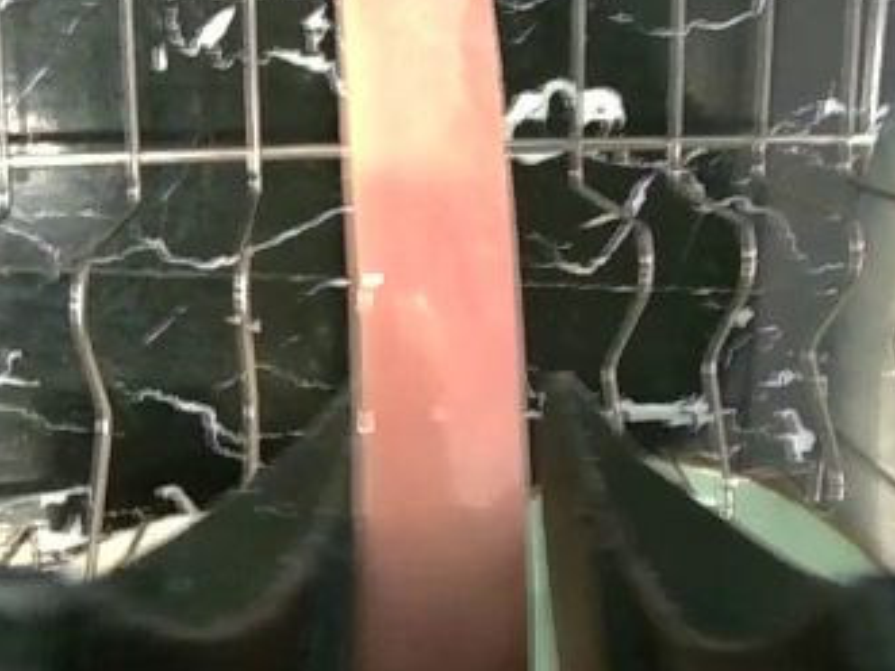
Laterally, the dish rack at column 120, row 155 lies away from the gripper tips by 10 centimetres to the left.
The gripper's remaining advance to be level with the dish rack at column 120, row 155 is 12 centimetres.
